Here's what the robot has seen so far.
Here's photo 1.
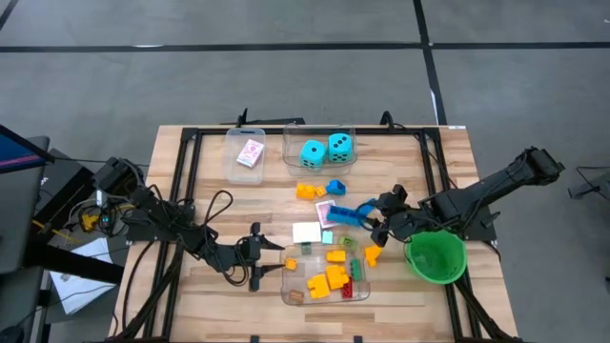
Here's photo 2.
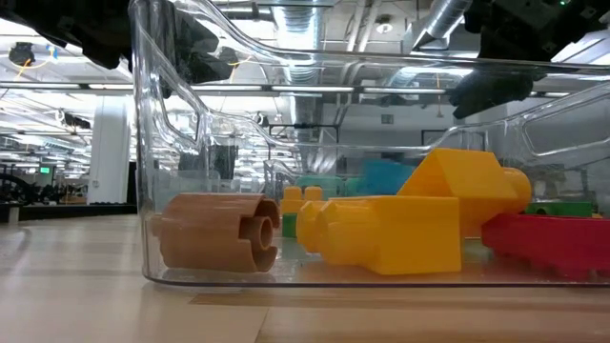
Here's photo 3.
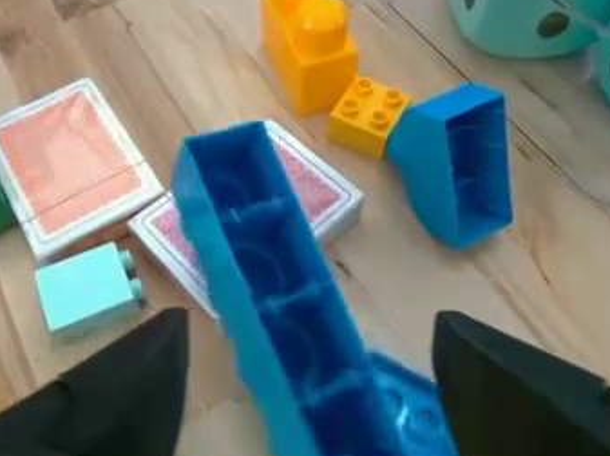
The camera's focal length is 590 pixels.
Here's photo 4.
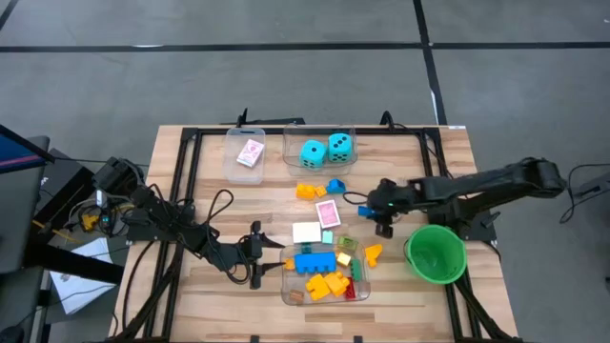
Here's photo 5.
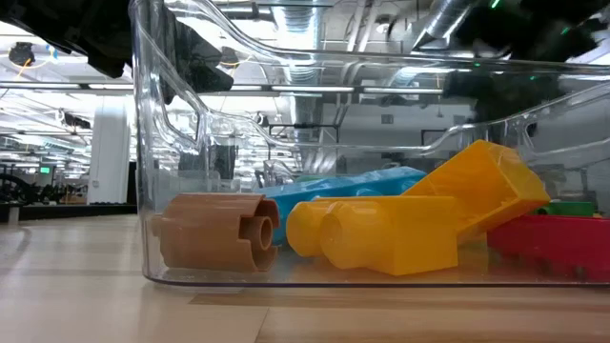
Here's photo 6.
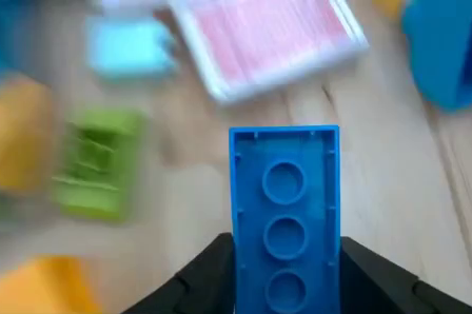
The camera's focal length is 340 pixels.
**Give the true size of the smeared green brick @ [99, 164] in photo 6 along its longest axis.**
It comes to about 5.8 cm.

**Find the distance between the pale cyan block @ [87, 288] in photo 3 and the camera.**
I'd say 26.1 cm.

